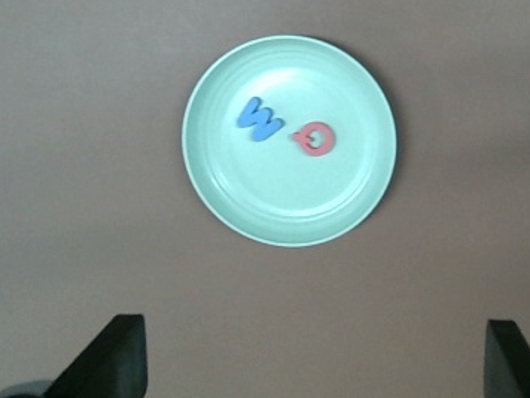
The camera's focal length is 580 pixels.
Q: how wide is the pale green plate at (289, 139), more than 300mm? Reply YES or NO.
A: NO
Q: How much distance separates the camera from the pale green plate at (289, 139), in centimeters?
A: 55.6
